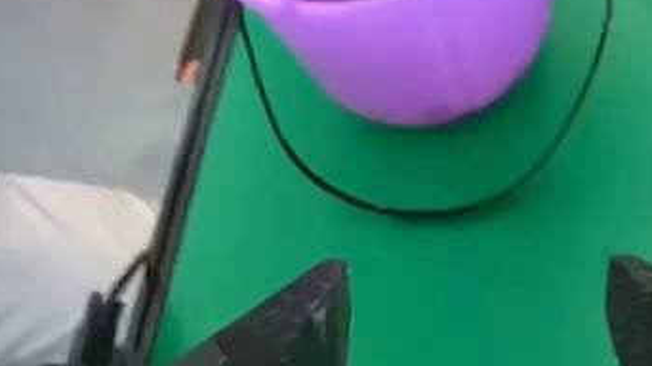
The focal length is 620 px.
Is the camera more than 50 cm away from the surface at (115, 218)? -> yes
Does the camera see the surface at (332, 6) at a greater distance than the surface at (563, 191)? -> no
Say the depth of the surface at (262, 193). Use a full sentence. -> The distance from the camera to the surface at (262, 193) is 39.0 cm.
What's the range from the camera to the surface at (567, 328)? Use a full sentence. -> The range from the camera to the surface at (567, 328) is 28.8 cm.
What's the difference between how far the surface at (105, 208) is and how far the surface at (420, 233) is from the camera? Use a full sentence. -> The camera's distance to the surface at (105, 208) is greater than its distance to the surface at (420, 233) by 33.9 cm.
